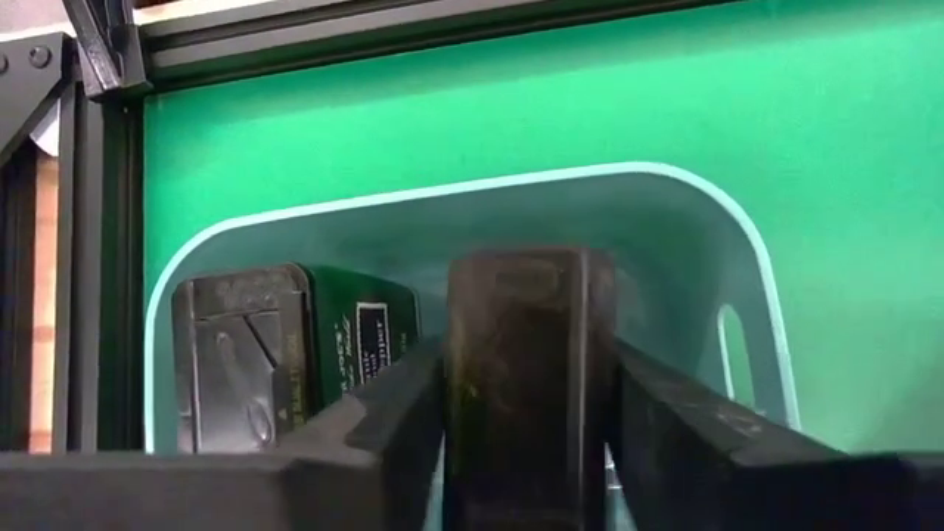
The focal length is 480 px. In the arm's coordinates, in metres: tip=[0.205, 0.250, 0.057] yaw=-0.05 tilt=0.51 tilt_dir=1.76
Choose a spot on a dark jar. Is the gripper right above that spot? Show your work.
Dark jar: pixel (527, 368)
Where the gripper would land: (520, 353)
Gap right in the picture ~ 0.002 m
Gap up in the picture ~ -0.002 m
Picture right, in the arm's axes = (cos(yaw), sin(yaw)) = (cos(-0.05), sin(-0.05)) = (0.999, -0.050)
Picture up, in the arm's axes = (-sin(yaw), cos(yaw)) = (0.050, 0.999)
Move = gap right * picture right + gap up * picture up = 0.002 * (0.999, -0.050) + (-0.002) * (0.050, 0.999) = (0.002, -0.002) m
Goal = tip + move = (0.205, 0.250) + (0.002, -0.002) = (0.207, 0.248) m
Distance to move = sqrt(0.002**2 + (-0.002)**2) = 0.003 m
Lined up (within 0.02 m)? 0.003 < 0.02, so yes
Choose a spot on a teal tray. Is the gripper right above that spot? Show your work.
Teal tray: pixel (441, 193)
Where the gripper would land: (520, 353)
Gap right in the picture ~ -0.019 m
Gap up in the picture ~ 0.038 m
Picture right, in the arm's axes = (cos(yaw), sin(yaw)) = (cos(-0.05), sin(-0.05)) = (0.999, -0.050)
Picture up, in the arm's axes = (-sin(yaw), cos(yaw)) = (0.050, 0.999)
Move = gap right * picture right + gap up * picture up = -0.019 * (0.999, -0.050) + 0.038 * (0.050, 0.999) = (-0.017, 0.039) m
Goal = tip + move = (0.205, 0.250) + (-0.017, 0.039) = (0.188, 0.289) m
Distance to move = sqrt((-0.017)**2 + 0.039**2) = 0.043 m
Lined up (within 0.02 m)? 0.043 >= 0.02, so no
